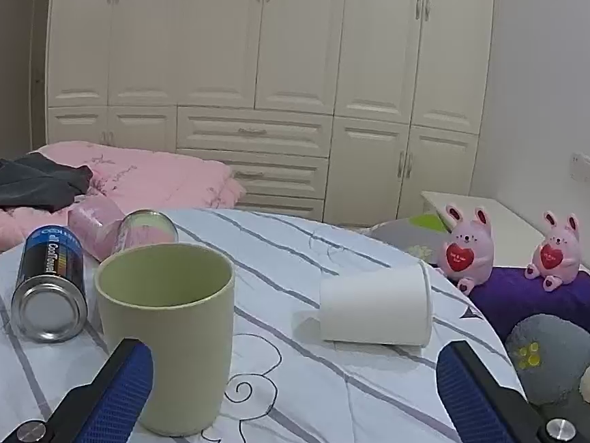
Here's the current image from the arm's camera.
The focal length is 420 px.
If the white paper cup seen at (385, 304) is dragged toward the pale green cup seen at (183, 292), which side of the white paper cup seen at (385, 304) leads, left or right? Left.
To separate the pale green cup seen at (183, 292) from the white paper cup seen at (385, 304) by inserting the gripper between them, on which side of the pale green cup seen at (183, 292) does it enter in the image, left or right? Right.
